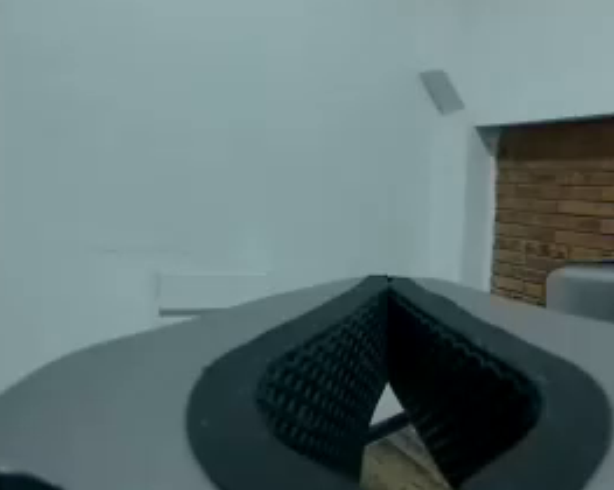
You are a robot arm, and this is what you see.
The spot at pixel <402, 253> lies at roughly 140.5 cm from the camera.
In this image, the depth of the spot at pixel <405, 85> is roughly 124.8 cm.
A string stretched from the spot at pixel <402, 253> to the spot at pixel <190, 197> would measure 82.3 cm.
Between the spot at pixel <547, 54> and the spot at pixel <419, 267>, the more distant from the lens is the spot at pixel <419, 267>.
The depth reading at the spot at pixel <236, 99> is 98.8 cm.
